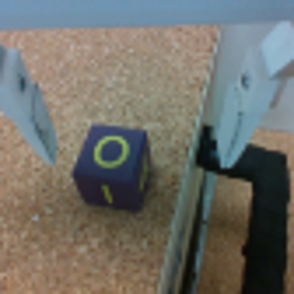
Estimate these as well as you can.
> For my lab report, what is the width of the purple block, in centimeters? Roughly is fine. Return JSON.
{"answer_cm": 4}
